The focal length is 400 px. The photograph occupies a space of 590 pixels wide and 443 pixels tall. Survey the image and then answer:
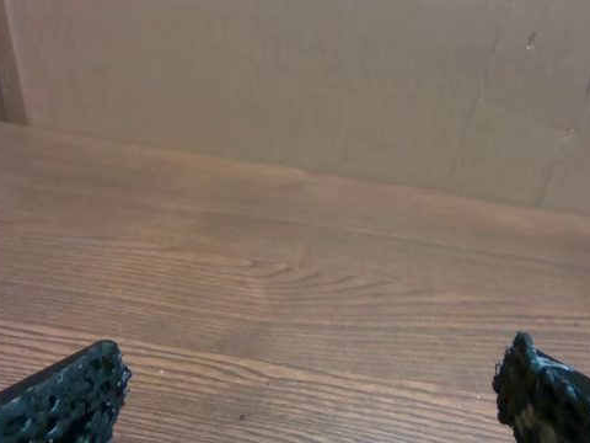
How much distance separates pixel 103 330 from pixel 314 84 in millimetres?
419

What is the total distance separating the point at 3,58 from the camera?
24.68 inches

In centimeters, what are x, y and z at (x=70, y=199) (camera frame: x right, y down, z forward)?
(-25.9, -2.5, 47.7)

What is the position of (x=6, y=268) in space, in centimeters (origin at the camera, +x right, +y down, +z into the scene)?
(-25.2, 4.2, 36.3)

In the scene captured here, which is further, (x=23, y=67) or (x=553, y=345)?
(x=23, y=67)

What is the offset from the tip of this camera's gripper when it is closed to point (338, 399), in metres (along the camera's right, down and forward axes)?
(0.026, 0.091, 0.184)

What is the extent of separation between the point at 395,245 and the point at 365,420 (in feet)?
0.761

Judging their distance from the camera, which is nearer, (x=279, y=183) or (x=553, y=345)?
(x=553, y=345)

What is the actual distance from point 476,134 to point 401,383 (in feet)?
1.365

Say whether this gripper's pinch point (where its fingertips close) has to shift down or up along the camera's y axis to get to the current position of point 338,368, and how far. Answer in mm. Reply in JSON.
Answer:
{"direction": "down", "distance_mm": 78}

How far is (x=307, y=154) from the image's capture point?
62.2 centimetres

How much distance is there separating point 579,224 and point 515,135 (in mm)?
162

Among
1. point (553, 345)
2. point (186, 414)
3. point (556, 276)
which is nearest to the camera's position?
point (186, 414)

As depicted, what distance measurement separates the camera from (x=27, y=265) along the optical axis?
1.216ft

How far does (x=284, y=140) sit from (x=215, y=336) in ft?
1.219

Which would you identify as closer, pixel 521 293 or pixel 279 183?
pixel 521 293

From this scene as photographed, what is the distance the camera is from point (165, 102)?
619 mm

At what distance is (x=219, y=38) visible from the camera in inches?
22.13

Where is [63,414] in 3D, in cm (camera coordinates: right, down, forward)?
(-4.4, 3.6, 7.7)

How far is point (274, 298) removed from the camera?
0.363 meters

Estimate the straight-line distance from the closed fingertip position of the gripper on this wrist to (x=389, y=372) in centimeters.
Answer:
23.4

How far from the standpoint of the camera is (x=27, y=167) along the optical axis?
0.537 m

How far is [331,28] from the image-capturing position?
53.5 centimetres

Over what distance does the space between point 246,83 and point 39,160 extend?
300 millimetres

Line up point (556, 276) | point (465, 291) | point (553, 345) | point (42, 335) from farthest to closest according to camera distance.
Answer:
point (556, 276)
point (465, 291)
point (553, 345)
point (42, 335)

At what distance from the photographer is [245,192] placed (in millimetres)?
537

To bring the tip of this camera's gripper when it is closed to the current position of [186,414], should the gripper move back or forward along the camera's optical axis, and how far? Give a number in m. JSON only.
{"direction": "forward", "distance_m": 0.165}
